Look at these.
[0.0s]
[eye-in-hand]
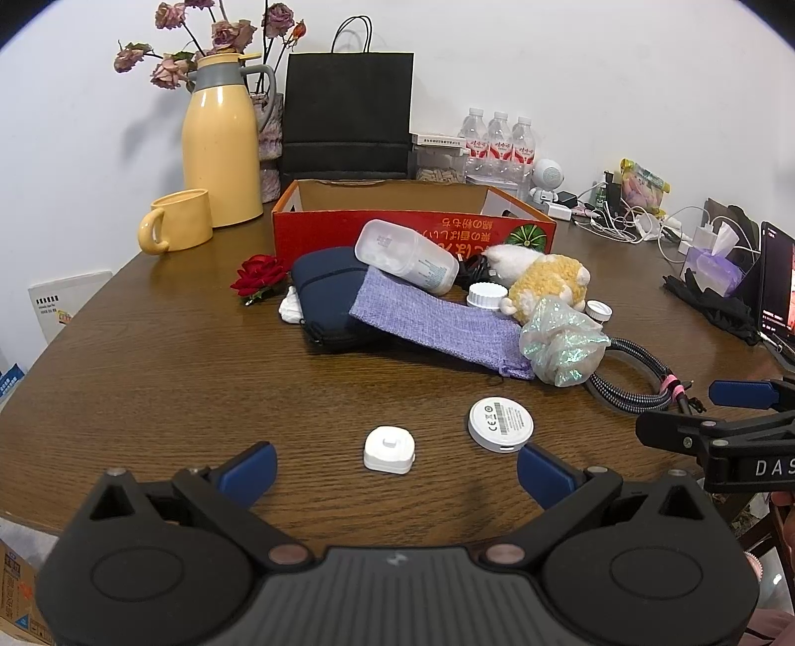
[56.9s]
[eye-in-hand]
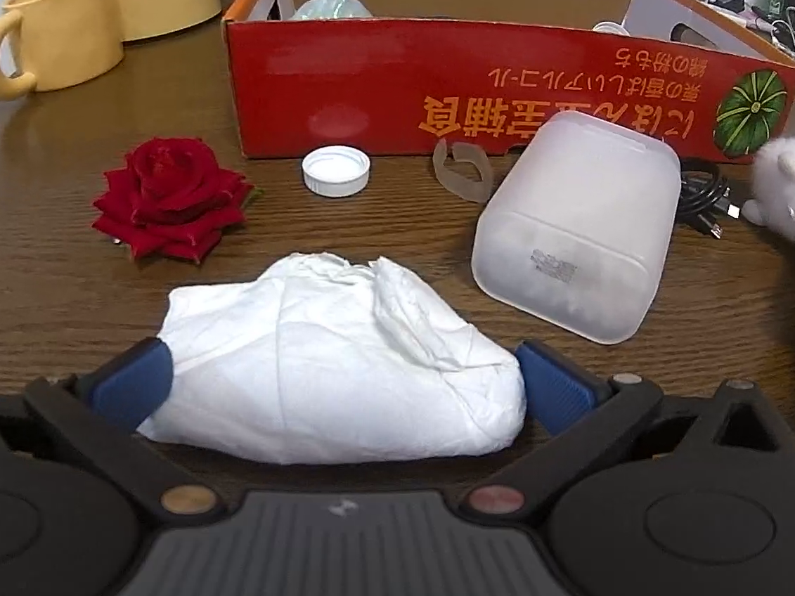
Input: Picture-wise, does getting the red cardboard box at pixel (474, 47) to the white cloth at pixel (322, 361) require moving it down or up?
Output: down
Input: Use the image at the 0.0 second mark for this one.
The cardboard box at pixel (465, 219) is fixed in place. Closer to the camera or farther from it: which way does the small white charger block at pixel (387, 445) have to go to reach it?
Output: farther
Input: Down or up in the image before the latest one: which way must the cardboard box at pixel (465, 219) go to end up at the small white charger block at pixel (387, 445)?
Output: down
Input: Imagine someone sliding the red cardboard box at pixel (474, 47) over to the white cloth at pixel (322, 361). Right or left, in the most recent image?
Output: left
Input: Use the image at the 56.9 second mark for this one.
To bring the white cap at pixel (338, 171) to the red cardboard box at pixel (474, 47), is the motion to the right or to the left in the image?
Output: right
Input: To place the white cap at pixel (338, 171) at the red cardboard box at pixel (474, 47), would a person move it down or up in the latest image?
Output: up
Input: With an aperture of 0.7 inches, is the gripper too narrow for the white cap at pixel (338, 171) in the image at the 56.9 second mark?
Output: Yes
